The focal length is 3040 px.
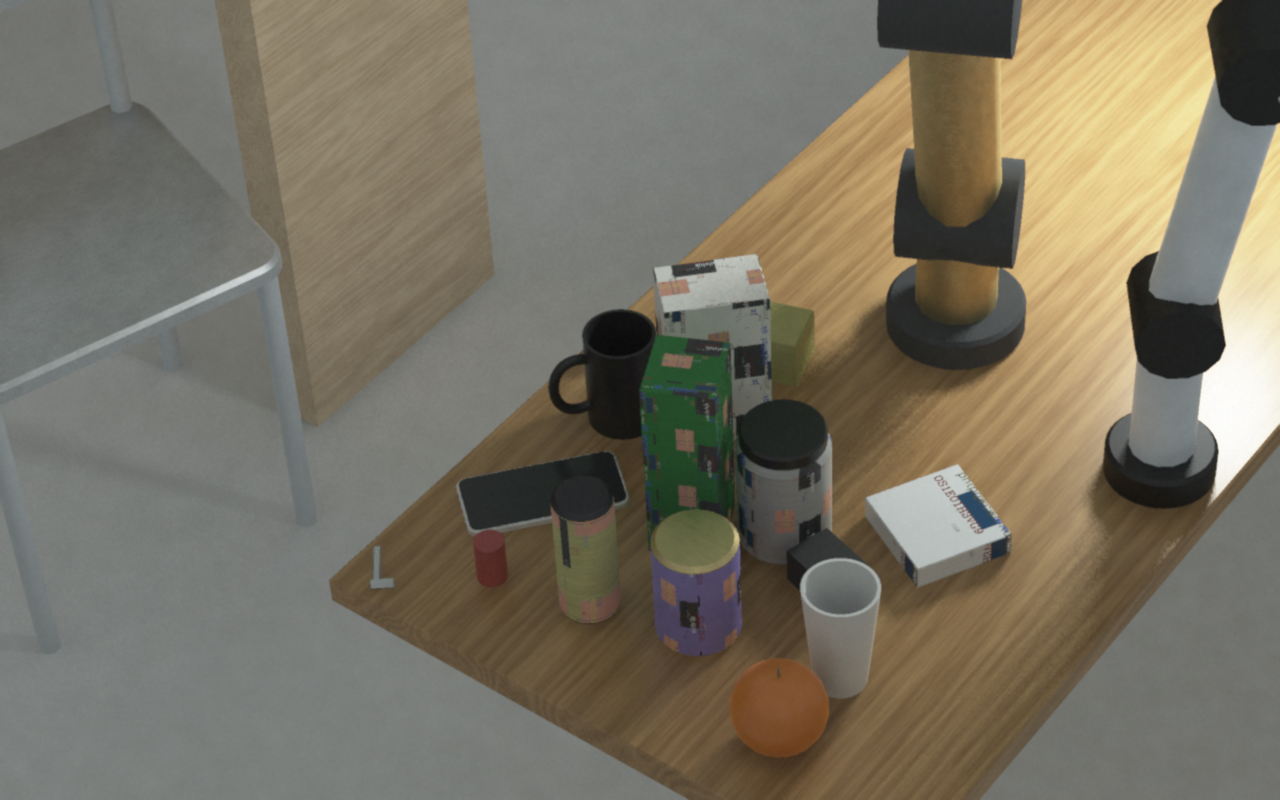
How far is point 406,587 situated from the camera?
2.653 meters

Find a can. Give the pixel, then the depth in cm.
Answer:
(696, 582), 251.2 cm

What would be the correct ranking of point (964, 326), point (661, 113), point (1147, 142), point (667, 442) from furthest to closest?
point (661, 113) > point (1147, 142) > point (964, 326) > point (667, 442)

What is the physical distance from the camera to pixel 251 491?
410.0 centimetres

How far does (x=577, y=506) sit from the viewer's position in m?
2.528

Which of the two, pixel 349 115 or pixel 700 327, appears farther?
pixel 349 115

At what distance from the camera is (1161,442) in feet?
8.700

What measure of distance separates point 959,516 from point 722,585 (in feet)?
0.827

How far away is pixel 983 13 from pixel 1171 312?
0.313 m

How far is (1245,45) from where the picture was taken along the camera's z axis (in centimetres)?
235.6

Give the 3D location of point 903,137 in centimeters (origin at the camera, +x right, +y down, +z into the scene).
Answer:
(26.6, -26.5, 307.8)

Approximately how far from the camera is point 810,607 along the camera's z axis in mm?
2466

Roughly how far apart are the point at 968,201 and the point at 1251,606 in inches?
53.30

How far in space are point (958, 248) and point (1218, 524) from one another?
135.8 cm

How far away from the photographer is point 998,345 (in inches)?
110.72

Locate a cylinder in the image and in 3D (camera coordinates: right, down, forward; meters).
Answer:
(490, 558), at (-0.129, 0.137, 2.623)

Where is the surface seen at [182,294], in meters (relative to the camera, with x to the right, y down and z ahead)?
(-0.556, -0.128, 3.698)

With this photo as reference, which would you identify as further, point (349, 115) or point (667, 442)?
point (349, 115)

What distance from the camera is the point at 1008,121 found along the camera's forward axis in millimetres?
3090
